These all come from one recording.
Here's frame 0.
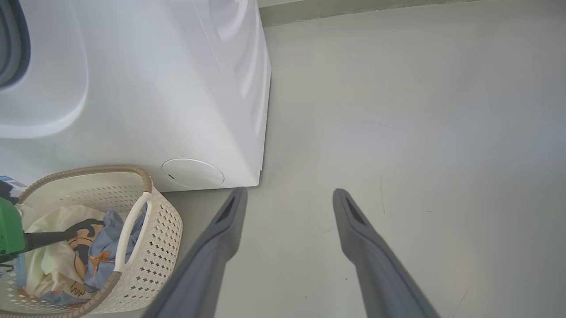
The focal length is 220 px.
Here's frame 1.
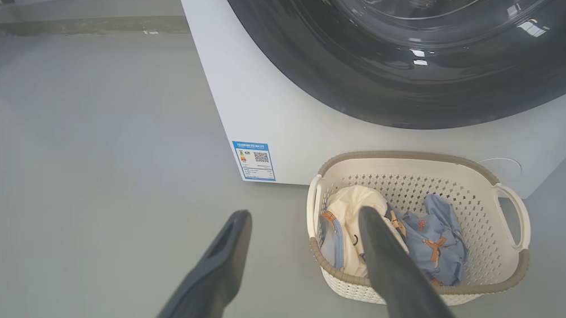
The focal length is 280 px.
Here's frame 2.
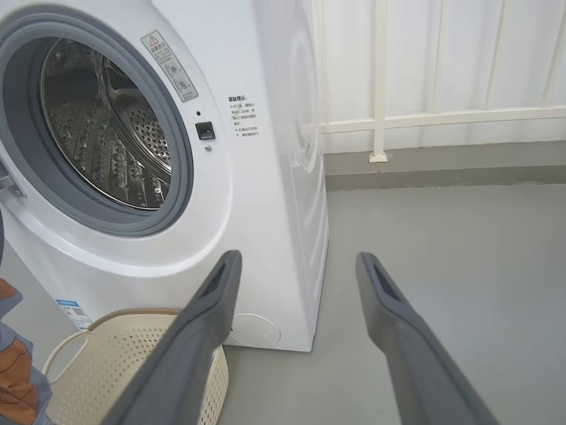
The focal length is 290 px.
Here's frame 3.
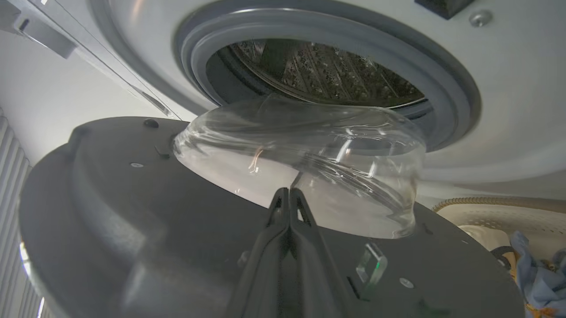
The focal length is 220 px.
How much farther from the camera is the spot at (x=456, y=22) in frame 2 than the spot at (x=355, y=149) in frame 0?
44.7cm
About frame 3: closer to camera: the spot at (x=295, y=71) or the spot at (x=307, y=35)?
the spot at (x=307, y=35)
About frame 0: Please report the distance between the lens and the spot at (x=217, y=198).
around 44.3cm
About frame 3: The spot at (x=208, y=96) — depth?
around 29.5cm
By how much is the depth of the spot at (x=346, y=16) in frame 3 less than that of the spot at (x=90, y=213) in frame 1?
48.1cm
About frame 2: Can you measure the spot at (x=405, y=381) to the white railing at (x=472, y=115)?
around 119.7cm
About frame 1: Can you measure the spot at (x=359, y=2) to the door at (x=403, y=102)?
around 13.2cm
